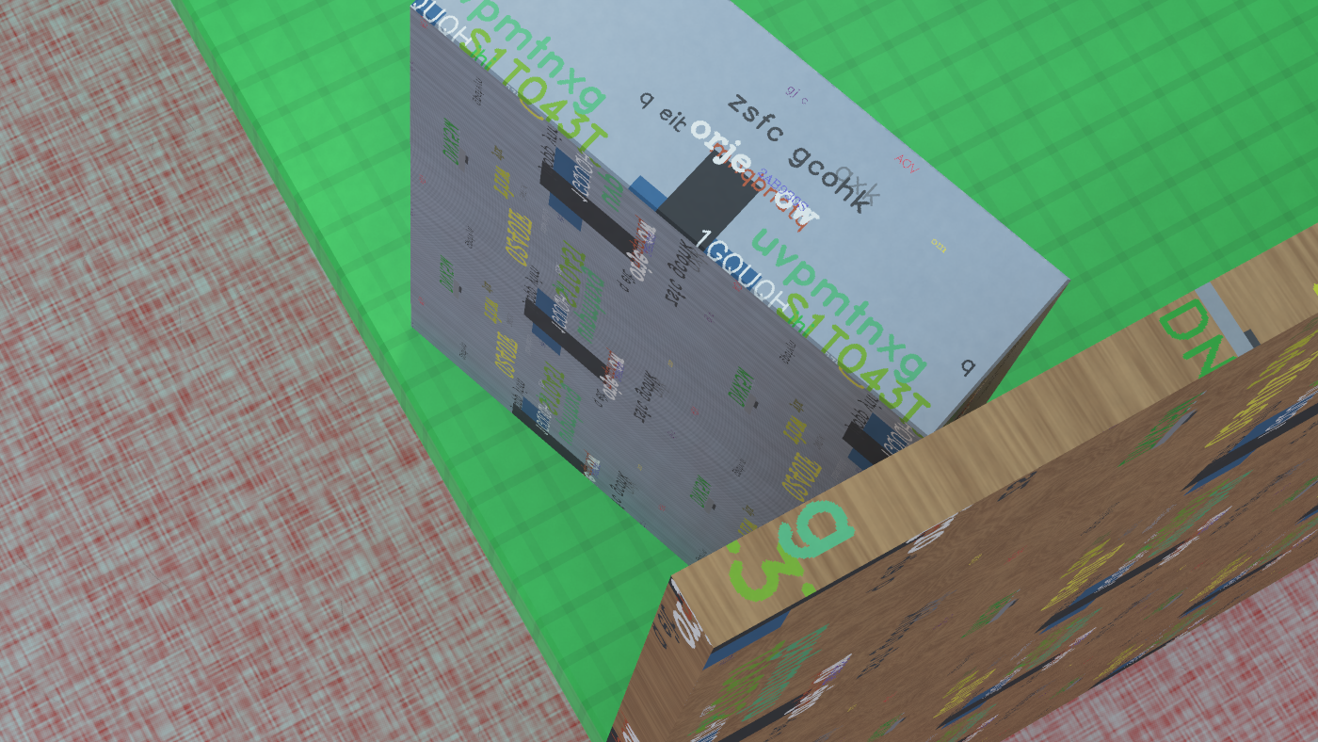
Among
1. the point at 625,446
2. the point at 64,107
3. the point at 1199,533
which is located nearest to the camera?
the point at 625,446

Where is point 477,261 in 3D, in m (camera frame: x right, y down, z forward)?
(-0.057, -0.034, 0.826)

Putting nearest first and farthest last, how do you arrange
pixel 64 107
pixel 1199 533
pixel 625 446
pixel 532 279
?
pixel 532 279, pixel 625 446, pixel 1199 533, pixel 64 107

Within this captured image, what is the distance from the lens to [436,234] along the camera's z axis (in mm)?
836

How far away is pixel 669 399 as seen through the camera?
0.80 metres

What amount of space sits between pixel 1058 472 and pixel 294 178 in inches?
15.14

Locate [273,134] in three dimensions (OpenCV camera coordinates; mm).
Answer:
(-141, -87, 961)

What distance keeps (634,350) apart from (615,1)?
124 millimetres

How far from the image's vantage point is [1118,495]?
79.1cm

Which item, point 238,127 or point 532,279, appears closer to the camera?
point 532,279

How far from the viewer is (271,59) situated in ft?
3.18

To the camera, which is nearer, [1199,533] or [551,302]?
[551,302]

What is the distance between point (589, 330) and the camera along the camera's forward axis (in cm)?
79.9

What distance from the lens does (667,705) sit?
2.315ft

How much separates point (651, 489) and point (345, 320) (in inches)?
37.37

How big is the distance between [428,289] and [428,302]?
0.01 m

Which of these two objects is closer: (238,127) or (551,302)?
(551,302)

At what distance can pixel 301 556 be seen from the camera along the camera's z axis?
175.1 centimetres

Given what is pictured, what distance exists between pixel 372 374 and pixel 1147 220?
899 mm

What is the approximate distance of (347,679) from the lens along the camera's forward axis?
172.8 centimetres

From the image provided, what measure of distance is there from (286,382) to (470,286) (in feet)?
3.13

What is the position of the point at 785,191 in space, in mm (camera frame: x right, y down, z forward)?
(33, -47, 689)

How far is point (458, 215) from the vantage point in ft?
2.64
